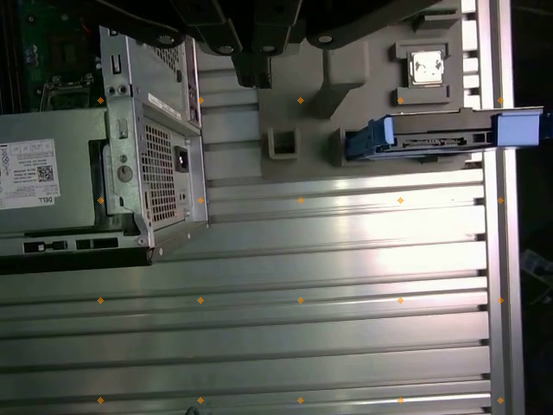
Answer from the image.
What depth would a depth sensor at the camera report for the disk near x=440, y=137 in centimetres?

Around 21.7 cm.

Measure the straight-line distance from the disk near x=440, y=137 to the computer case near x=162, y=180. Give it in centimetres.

They're about 21.0 cm apart.

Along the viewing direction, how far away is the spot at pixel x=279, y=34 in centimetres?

9.9 cm.

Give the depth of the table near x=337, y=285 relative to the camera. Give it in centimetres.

Depth: 38.0 cm.

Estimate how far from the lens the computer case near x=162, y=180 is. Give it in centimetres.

Depth: 28.1 cm.

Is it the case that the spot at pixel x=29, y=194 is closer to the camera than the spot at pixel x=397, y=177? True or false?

true

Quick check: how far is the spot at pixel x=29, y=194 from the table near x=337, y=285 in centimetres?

It's about 29.5 cm.

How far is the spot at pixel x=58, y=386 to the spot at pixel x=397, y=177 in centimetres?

Close to 45.4 cm.

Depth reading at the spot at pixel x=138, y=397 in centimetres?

Roughly 39.0 cm from the viewpoint.

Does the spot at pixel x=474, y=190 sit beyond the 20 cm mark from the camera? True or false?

true

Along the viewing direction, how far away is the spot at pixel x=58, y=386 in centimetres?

I'd say 39.1 cm.

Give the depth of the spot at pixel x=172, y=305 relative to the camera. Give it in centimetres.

Approximately 38.4 cm.

